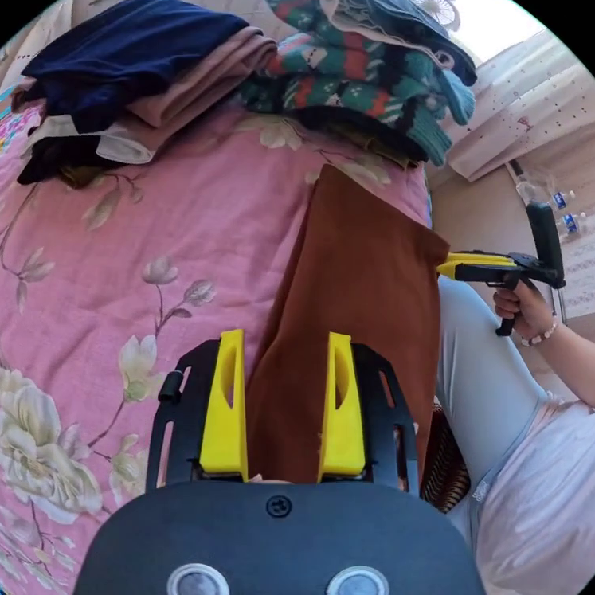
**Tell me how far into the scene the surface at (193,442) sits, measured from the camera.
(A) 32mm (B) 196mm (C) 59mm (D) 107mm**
(C)

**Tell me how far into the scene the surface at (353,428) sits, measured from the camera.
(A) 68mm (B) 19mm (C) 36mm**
(A)

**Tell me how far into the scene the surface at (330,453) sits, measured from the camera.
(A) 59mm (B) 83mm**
(A)

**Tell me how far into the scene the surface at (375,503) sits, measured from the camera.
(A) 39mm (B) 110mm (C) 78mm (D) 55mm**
(A)

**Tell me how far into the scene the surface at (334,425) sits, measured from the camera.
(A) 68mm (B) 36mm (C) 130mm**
(A)

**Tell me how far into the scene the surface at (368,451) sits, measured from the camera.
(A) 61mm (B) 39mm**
(A)

